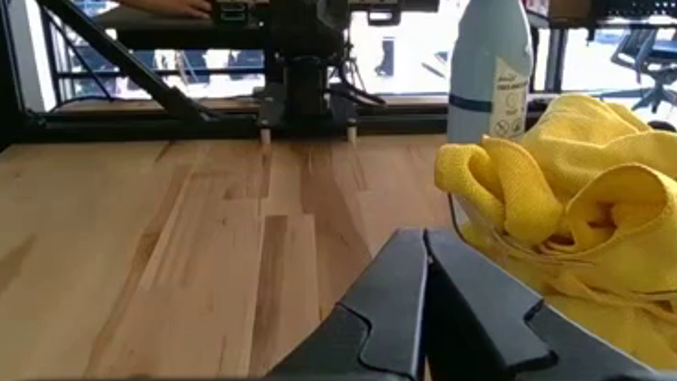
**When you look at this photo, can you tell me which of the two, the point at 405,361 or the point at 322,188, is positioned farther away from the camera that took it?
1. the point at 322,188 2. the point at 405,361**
1. the point at 322,188

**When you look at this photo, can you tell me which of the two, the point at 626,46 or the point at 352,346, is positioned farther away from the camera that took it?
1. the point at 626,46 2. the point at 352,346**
1. the point at 626,46

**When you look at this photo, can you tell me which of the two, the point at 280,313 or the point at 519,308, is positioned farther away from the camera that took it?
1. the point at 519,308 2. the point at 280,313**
2. the point at 280,313

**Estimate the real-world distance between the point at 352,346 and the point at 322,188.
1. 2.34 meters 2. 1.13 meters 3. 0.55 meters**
3. 0.55 meters

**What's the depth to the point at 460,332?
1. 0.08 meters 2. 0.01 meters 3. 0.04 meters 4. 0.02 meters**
1. 0.08 meters

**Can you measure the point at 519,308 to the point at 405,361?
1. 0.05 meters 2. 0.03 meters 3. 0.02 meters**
3. 0.02 meters

